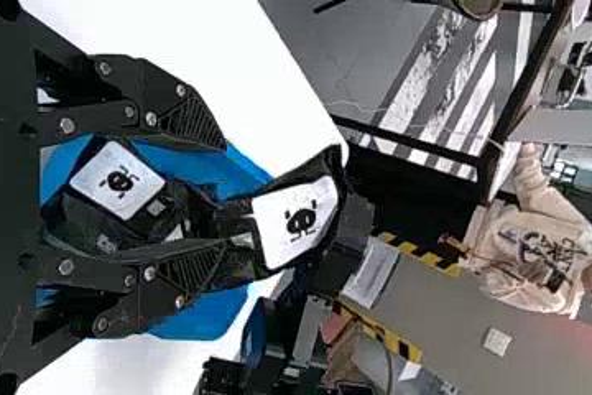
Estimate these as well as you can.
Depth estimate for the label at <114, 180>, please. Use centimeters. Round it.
35
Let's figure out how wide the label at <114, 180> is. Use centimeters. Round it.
7
